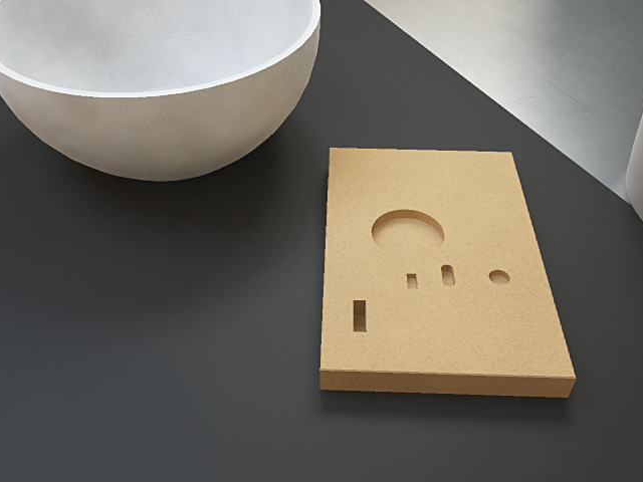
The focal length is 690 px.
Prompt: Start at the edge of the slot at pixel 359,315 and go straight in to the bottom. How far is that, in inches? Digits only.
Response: 0.4

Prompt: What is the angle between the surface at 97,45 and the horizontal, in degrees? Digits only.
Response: 58

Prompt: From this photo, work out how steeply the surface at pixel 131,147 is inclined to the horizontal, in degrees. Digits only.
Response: 75

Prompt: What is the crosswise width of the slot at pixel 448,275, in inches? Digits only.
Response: 0.2

